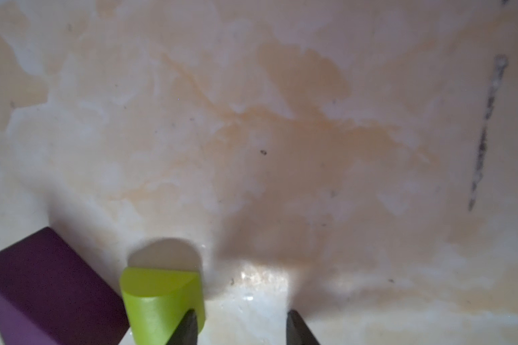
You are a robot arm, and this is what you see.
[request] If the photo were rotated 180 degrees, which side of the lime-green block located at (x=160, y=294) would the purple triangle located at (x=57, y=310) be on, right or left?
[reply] right
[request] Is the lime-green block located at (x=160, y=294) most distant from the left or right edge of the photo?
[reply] right
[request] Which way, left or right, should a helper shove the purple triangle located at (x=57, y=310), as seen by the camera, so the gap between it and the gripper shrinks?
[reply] right
